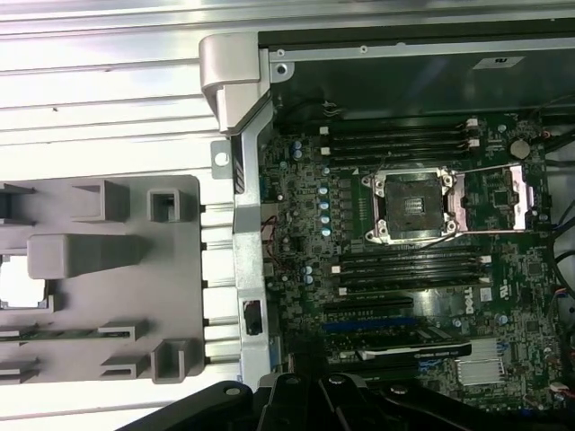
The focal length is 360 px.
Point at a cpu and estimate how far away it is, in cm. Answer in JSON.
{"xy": [13, 283], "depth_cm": 34.8}
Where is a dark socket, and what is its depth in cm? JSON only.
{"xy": [413, 206], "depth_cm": 35.7}
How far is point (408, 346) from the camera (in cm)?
28.7
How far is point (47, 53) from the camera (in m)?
0.38
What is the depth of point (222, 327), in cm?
37.1
